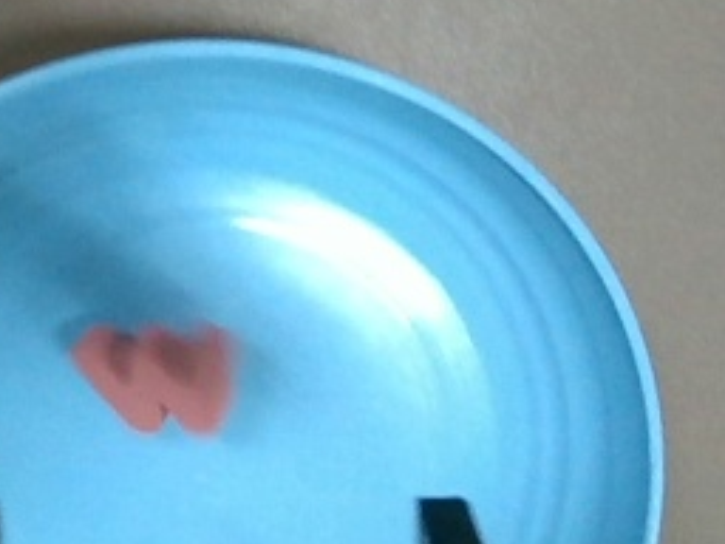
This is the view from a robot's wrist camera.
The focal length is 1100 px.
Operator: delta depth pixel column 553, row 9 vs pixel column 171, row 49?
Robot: 3.9 cm.
